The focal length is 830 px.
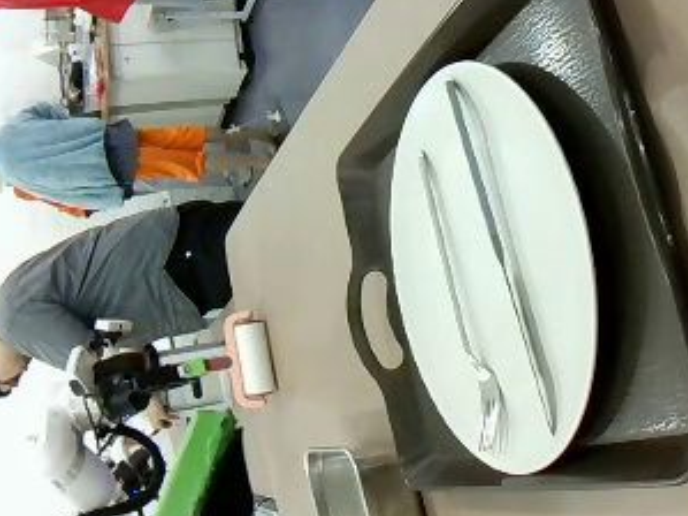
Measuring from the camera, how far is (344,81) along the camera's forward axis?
771mm

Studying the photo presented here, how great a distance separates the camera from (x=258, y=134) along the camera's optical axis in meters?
4.289

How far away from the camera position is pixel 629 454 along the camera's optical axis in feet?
1.357

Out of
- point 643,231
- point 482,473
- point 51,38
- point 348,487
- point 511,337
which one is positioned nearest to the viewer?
point 643,231

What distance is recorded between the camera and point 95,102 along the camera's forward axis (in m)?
4.171

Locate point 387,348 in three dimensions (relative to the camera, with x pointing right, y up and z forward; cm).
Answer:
(3.8, -8.2, 74.6)

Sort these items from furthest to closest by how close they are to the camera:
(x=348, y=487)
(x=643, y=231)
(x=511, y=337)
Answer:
(x=348, y=487)
(x=511, y=337)
(x=643, y=231)

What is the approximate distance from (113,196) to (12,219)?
815 millimetres

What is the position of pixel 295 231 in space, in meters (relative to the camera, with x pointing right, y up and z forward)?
(-0.058, 0.031, 0.987)

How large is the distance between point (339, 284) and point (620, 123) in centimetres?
51.3

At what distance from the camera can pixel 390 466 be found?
2.360 ft

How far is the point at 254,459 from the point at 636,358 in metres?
1.113

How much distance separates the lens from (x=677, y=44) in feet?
1.143

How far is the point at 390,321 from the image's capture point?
28.14 inches

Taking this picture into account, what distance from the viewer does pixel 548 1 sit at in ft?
1.425

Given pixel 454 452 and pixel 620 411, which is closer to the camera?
pixel 620 411

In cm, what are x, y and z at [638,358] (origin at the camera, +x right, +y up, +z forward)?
(14.7, -5.2, 39.9)

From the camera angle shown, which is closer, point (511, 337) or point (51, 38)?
point (511, 337)

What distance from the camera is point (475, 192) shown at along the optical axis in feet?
1.699

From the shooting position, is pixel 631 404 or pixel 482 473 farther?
pixel 482 473

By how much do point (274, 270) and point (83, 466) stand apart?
45.3 cm

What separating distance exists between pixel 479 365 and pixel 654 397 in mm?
166

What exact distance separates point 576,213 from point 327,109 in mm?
457
